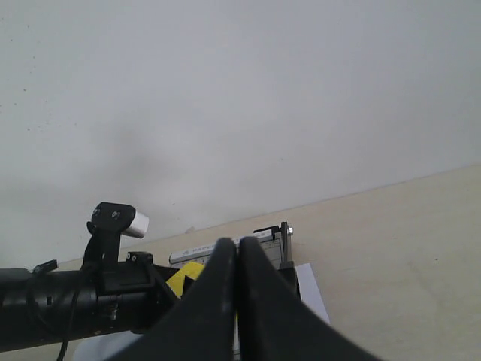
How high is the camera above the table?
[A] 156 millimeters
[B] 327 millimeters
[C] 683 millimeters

B

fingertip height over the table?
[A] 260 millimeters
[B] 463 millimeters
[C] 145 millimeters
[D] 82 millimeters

A

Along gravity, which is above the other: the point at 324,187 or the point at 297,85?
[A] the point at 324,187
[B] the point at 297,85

B

